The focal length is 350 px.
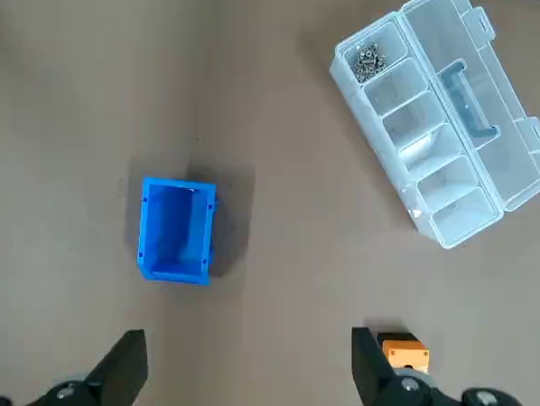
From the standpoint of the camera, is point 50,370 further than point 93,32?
Yes

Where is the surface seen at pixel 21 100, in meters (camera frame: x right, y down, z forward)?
(-0.436, -0.179, 0.611)

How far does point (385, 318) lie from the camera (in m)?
0.652

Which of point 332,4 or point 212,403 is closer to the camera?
point 332,4

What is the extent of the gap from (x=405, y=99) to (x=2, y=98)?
695mm

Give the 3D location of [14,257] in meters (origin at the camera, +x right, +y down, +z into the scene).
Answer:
(-0.466, 0.099, 0.634)

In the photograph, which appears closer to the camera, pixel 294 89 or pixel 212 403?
pixel 294 89

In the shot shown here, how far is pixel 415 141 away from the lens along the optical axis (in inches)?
21.28

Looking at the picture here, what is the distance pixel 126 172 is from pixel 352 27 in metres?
0.471

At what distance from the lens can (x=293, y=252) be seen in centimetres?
64.0

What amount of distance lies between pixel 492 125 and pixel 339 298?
0.402 meters

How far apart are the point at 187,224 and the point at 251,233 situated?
117mm

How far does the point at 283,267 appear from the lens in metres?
0.642

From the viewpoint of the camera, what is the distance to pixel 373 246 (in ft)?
2.101

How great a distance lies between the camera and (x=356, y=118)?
2.027 ft

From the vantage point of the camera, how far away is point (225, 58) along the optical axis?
2.000 feet

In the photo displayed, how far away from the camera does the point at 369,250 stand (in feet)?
2.103

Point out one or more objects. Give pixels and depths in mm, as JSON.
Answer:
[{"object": "orange block", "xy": [404, 354], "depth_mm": 598}, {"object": "blue storage box", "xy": [176, 229], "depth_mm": 630}]
